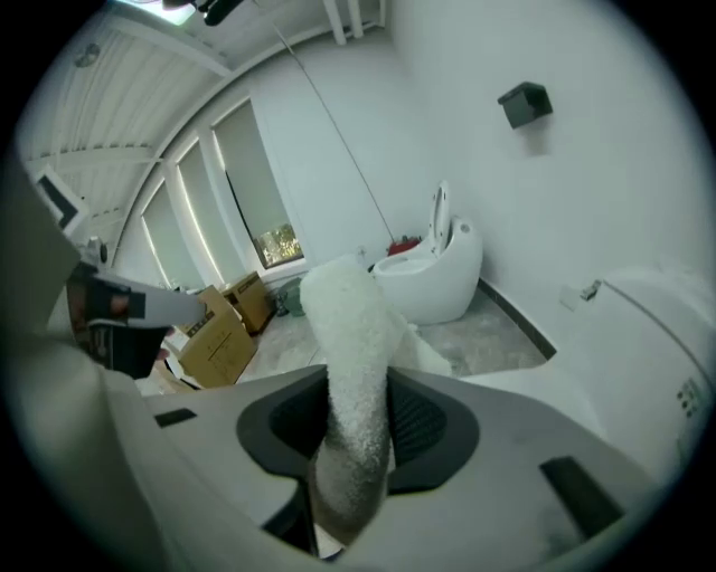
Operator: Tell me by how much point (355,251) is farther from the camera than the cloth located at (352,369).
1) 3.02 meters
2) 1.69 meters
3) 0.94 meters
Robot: 2
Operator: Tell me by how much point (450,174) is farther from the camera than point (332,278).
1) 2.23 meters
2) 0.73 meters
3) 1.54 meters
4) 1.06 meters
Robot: 4
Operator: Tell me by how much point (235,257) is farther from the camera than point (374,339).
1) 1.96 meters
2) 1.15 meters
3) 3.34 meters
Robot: 1
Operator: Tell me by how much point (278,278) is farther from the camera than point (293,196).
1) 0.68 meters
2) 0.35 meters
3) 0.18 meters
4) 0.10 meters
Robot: 2
